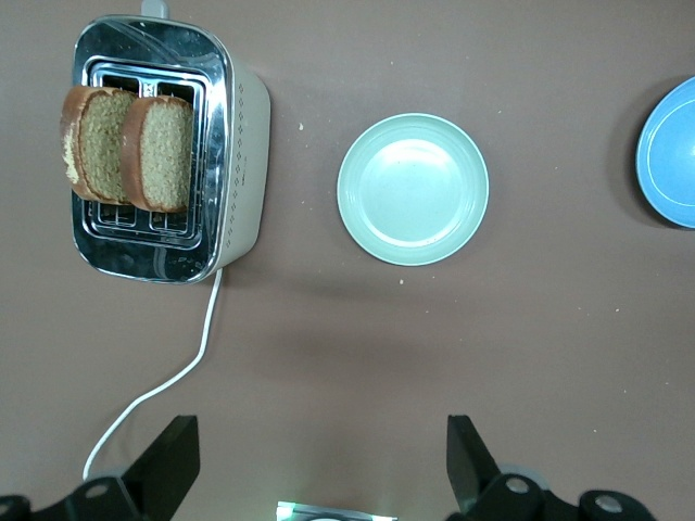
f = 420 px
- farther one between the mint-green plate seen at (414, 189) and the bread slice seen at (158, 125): The mint-green plate
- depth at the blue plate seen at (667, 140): 547 mm
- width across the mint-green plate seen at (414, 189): 197 mm
